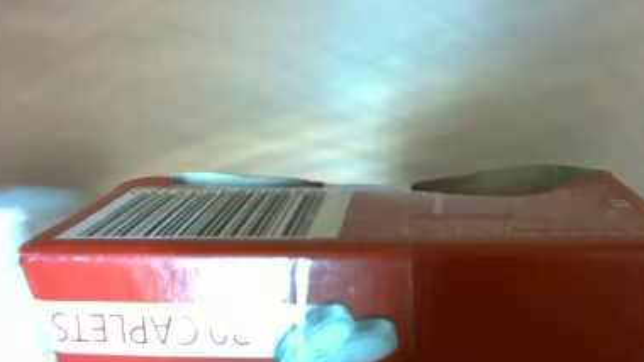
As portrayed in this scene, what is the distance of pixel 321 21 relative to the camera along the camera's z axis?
0.215 m

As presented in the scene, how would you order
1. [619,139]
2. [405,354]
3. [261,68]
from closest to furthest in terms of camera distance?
[405,354] < [619,139] < [261,68]

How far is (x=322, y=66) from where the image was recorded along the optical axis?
0.219 meters

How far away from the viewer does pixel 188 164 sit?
23.9 cm

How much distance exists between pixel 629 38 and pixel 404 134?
0.287ft

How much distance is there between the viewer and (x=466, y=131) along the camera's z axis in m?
0.210

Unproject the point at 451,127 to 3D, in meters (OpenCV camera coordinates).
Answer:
(0.050, -0.020, 0.211)

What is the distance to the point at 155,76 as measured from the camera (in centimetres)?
23.6

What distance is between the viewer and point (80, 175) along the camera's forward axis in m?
0.253

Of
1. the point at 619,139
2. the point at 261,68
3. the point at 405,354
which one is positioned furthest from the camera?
the point at 261,68

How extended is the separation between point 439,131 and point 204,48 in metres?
0.100

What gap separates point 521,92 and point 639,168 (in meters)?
0.053

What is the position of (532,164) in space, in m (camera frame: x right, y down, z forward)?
(0.080, -0.006, 0.204)

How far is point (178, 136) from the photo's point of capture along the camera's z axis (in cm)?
23.8

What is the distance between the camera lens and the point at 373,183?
223mm

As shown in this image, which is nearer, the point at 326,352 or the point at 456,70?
the point at 326,352

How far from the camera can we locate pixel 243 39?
0.734 feet

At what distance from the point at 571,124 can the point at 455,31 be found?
5.6cm

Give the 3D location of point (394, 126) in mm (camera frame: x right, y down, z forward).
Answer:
(29, -21, 216)

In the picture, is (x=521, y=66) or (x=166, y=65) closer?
(x=521, y=66)

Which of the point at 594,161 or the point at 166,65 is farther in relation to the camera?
the point at 166,65

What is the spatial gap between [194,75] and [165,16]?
0.025 metres

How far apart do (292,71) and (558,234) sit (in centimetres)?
17.9
